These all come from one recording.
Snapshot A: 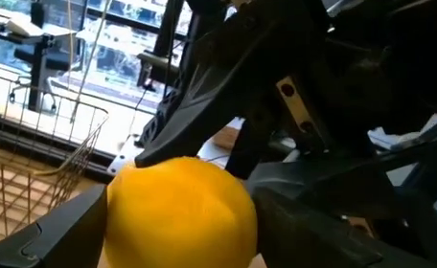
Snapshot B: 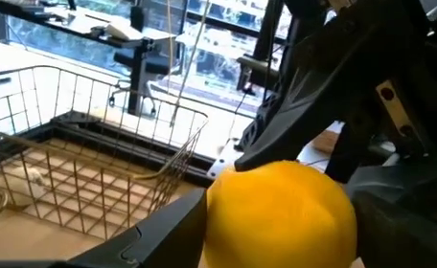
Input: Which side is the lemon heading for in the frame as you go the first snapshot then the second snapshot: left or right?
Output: Right
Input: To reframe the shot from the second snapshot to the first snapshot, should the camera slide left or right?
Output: Right
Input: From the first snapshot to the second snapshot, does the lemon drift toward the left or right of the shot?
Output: Right
